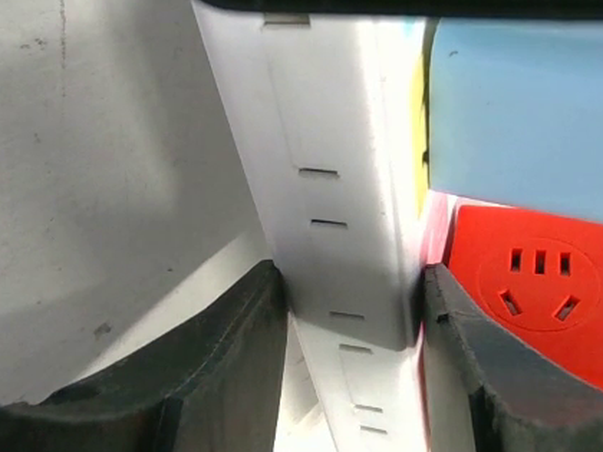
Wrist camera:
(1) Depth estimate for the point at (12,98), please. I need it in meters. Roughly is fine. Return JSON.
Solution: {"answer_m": 0.11}
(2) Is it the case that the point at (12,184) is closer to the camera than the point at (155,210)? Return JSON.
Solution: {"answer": true}
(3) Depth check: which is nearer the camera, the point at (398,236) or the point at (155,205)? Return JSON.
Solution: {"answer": "point at (398,236)"}
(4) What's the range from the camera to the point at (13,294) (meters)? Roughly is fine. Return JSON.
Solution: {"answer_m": 0.12}
